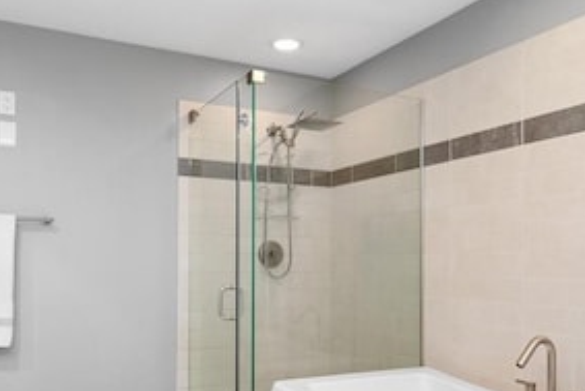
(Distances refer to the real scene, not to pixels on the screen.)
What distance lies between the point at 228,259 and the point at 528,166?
1.44 meters

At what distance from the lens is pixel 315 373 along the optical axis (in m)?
2.87

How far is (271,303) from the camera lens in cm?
284

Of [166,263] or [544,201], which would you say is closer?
[544,201]

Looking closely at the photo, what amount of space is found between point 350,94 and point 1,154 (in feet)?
6.07

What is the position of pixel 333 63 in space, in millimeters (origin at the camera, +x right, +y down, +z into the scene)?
(257, -791, 3809)

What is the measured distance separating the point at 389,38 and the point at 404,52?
11cm

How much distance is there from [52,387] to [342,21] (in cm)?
238

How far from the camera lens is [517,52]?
8.64 ft

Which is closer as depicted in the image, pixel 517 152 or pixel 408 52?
pixel 517 152

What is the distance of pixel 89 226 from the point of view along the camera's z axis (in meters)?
3.29

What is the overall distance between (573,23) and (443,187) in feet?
3.04

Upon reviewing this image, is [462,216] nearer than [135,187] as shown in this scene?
Yes

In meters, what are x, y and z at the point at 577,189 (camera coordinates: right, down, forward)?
(1.08, -0.02, 2.30)

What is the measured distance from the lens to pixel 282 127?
3.06m

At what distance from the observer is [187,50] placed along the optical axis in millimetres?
3600

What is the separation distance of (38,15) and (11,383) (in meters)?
1.83

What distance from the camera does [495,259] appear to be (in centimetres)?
265

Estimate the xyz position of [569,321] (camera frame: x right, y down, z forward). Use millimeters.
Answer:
(1055, 483, 2278)

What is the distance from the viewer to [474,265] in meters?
2.76

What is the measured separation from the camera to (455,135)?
9.66ft
